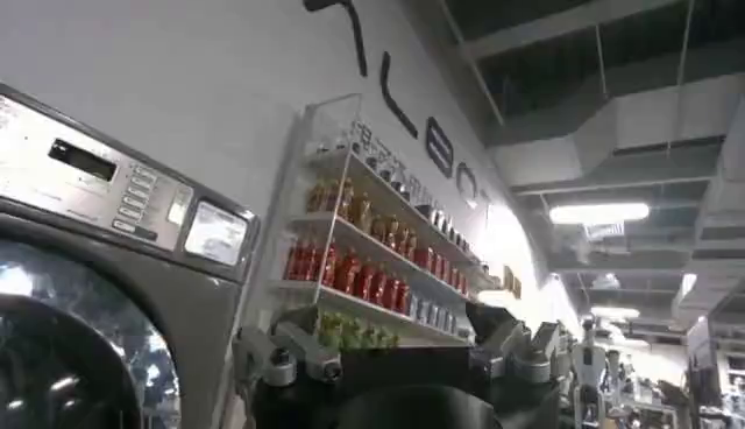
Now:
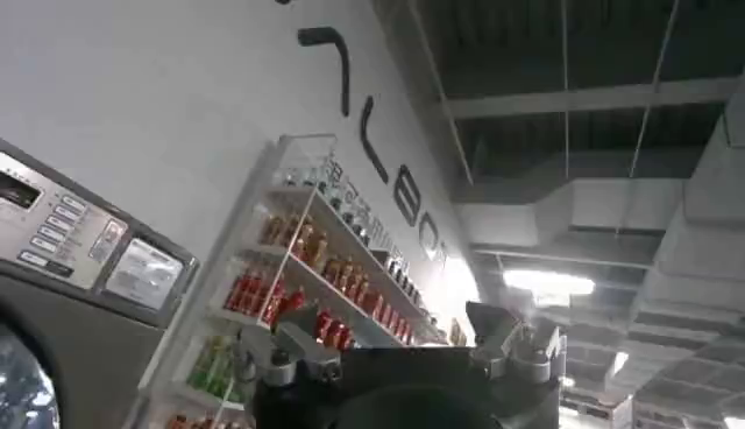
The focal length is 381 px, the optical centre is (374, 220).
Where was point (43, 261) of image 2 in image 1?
[132, 228]
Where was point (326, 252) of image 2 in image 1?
[370, 212]
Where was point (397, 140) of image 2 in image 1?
[420, 93]
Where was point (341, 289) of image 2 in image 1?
[391, 246]
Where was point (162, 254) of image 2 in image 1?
[227, 214]
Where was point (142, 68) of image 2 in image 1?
[166, 61]
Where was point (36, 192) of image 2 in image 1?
[113, 166]
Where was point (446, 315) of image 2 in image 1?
[497, 262]
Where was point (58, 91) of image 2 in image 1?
[99, 96]
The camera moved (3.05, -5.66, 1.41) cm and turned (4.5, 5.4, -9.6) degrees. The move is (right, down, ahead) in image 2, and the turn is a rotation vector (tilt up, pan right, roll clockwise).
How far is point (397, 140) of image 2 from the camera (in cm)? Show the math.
Same point in image 1: (420, 93)
Lens distortion: small
With the camera's turn undone = (420, 93) rotated by (-4.5, -5.4, 9.6) degrees = (401, 132)
Shift in y = 132 - 140 = -8 px, too small to triangulate
Depth by eye: about 246.4 cm
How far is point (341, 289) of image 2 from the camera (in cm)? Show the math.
Same point in image 1: (391, 246)
Lens distortion: small
With the camera's turn undone = (391, 246) rotated by (-4.5, -5.4, 9.6) degrees = (348, 276)
Shift in y = 276 - 289 = -13 px
Pixels from centre = 276 - 220 = 56 px
Depth = (focal length * move down - pixels from centre * move ahead) / shift = (381 * (-5.66) - 56 * 1.41) / (-13) = (-2156.46 - 78.96) / (-13) = -2235.42 / (-13) = 172.0 cm
